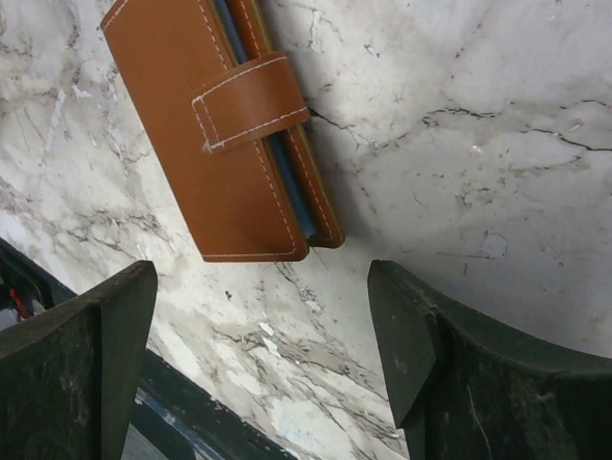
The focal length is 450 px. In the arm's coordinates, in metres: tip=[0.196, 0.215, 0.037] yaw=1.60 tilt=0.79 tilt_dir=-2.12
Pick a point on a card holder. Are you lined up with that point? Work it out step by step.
Card holder: at (215, 102)
Going straight down, the gripper lands at: (278, 259)
Error right in the picture ≈ -0.021 m
Error up in the picture ≈ 0.052 m
Picture right, in the arm's axes = (cos(yaw), sin(yaw)) = (cos(1.60), sin(1.60)) = (-0.029, 1.000)
Picture up, in the arm's axes = (-sin(yaw), cos(yaw)) = (-1.000, -0.029)
Move = error right × picture right + error up × picture up = -0.021 × (-0.029, 1.000) + 0.052 × (-1.000, -0.029) = (-0.051, -0.023) m
Goal = tip + move = (0.196, 0.215) + (-0.051, -0.023) = (0.145, 0.192) m
Distance to move = √((-0.051)² + (-0.023)²) = 0.056 m
Lined up (within 0.02 m)? 0.056 ≥ 0.02, so no
